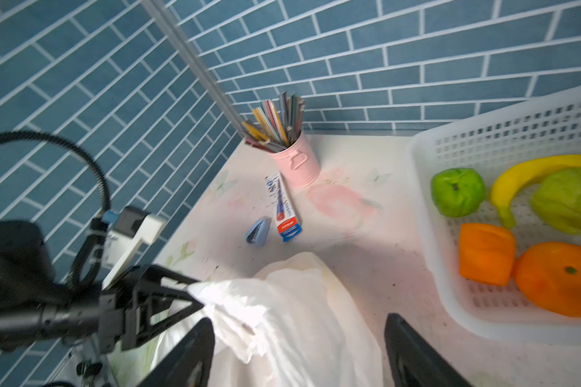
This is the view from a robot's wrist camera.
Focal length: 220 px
Prompt: If I flick the white basket near 467,147 sideways toward whichever left-or-right border of the image is farthest, does it go right or left?
Response: left

Prompt: To line up the gripper with the green fruit near 459,191, which way, left or right, should the green fruit near 459,191 be moved in the camera's view?
Response: left

Prompt: From the wrist camera's view, which side of the orange near 550,280 faces away from the gripper: left or right?
Response: right

Prompt: Treating the picture as a map oriented with north at the top, which is further south: the orange near 550,280 or the banana near 526,173?
Response: the orange

Prompt: With sorted(objs, key=lambda o: -o.x), would the white basket near 467,147 appear before or after a detection at the image's centre column?
Response: before

Prompt: Is the list [the green fruit near 459,191, the orange near 550,280] already sorted by image x from smallest to largest, with x growing rightward?
Response: yes

